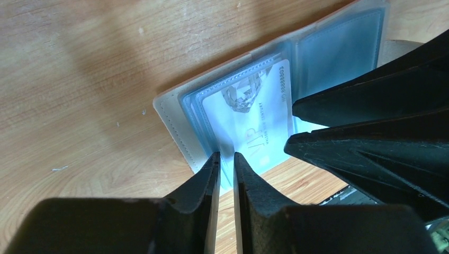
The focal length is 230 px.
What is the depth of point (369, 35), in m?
0.154
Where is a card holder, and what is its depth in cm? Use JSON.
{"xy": [225, 110], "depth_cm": 13.0}
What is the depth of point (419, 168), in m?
0.103
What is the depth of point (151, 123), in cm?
12.8
